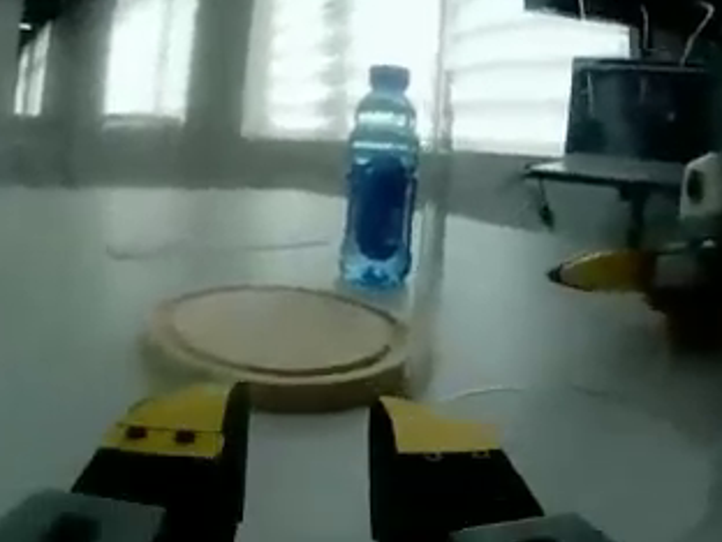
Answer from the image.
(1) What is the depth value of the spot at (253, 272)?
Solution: It's 529mm away.
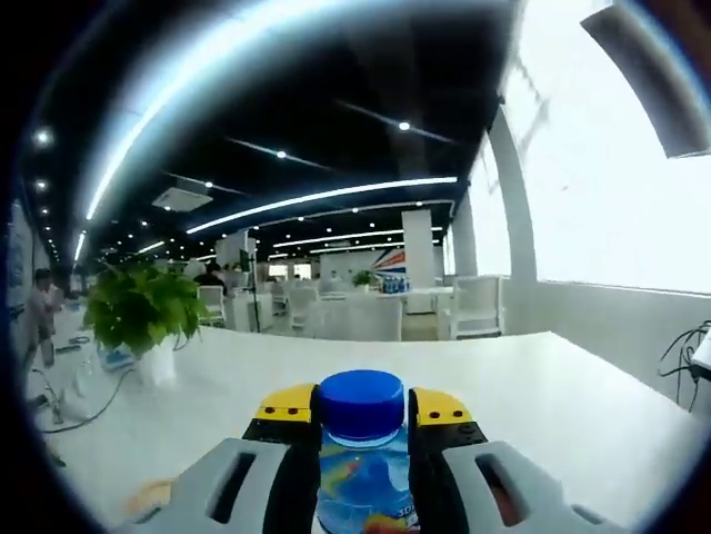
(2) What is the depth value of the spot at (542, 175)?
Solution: It's 1293mm away.
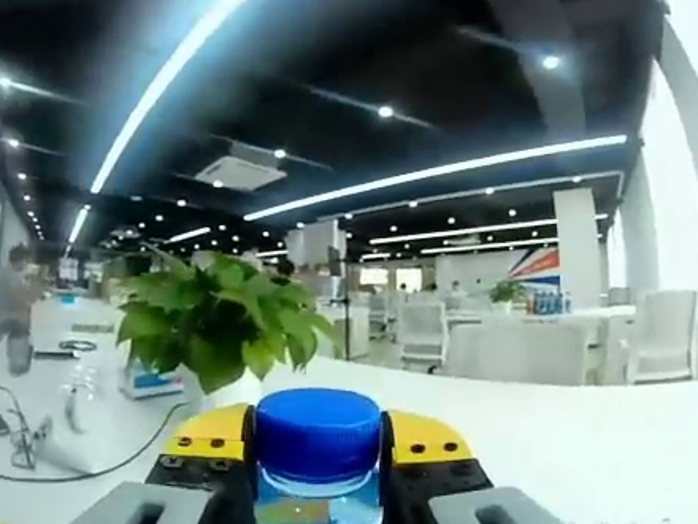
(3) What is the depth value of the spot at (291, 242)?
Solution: It's 4991mm away.
